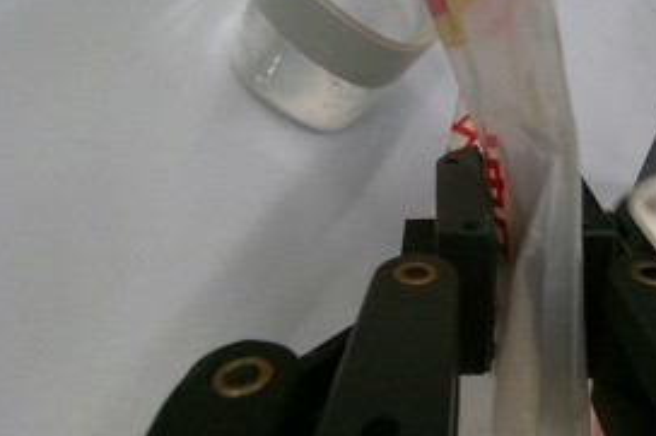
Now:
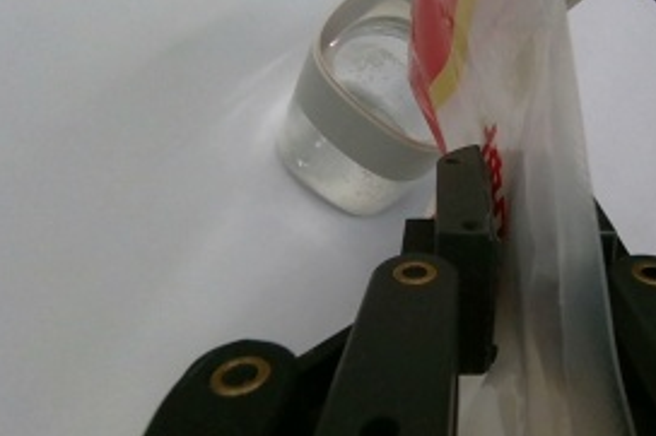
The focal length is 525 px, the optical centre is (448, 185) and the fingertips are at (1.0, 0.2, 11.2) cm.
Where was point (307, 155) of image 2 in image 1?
[266, 69]
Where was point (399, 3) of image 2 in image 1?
out of view
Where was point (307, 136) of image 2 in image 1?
[269, 45]
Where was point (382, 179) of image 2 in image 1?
[352, 87]
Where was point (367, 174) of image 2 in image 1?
[336, 82]
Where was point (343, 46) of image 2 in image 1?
out of view
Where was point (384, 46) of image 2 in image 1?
out of view
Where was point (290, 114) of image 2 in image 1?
[246, 23]
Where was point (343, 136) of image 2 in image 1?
[311, 40]
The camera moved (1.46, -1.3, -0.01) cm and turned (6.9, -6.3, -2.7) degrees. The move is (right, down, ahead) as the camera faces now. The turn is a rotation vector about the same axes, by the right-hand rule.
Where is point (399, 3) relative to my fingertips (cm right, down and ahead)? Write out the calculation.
In image 1: out of view, so can't triangulate
Estimated depth ≈ 23.6 cm
Right of the camera = (x − centre x) × depth / focal length = (399 − 448) × 23.6 / 525 = -2.2 cm
Down from the camera = (y − centre y) × depth / focal length = (3 − 185) × 23.6 / 525 = -8.2 cm
From the fingertips = (right, down, depth) − fingertips = (-2.2, -8.2, 23.6) − (1.0, 0.2, 11.2) = (-3.2, -8.4, 12.4) cm
Would the fingertips close on that exact spot? no
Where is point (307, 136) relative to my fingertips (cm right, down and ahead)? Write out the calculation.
In image 1: (269, 45)
Lens distortion: small
Without the rotation = (269, 45) rotated by (-6.9, 6.3, 2.7) degrees = (340, 108)
Parallax in x = 340 − 307 = 33 px
Pixels from centre = 340 − 448 = -108 px
Depth = (focal length × move right − pixels from centre × move ahead) / parallax = (525 × 1.46 − (-108) × (-0.01)) / 33 = (766.5 − 1.08) / 33 = 765.42 / 33 = 23.2 cm
Right of the camera = (x − centre x) × depth / focal length = (307 − 448) × 23.2 / 525 = -6.2 cm
Down from the camera = (y − centre y) × depth / focal length = (136 − 185) × 23.2 / 525 = -2.2 cm
From the fingertips = (right, down, depth) − fingertips = (-6.2, -2.2, 23.2) − (1.0, 0.2, 11.2) = (-7.2, -2.4, 12.0) cm
Would the fingertips close on that exact spot? no
